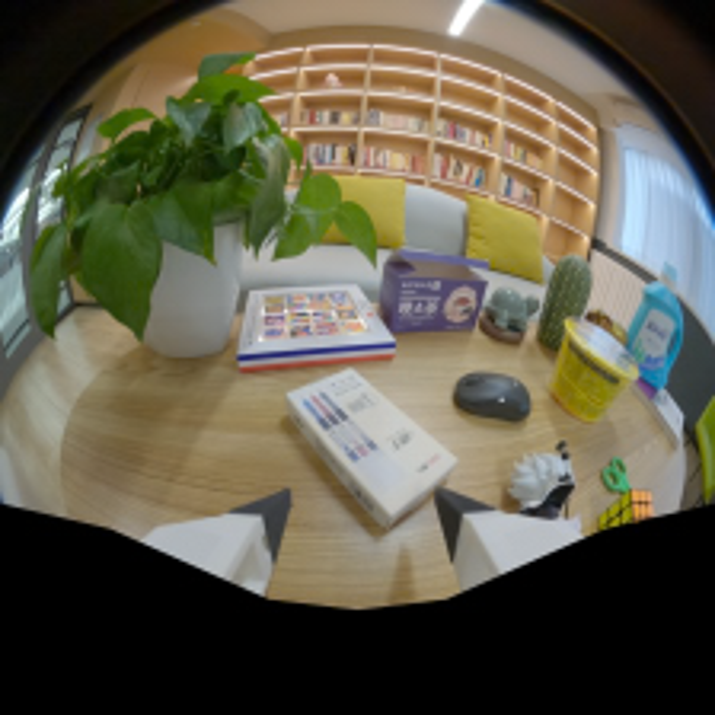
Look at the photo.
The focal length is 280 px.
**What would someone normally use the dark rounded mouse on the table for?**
It is used to move the pointer and click on things on a computer.

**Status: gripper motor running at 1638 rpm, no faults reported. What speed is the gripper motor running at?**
The gripper motor is running at 1638 rpm.

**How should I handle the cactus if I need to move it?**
Hold it by its base or pot rather than by the spiny green part, and keep it upright.

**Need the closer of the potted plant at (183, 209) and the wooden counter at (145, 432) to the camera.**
the potted plant

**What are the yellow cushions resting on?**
The sofa behind the table

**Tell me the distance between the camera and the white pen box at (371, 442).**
213 mm

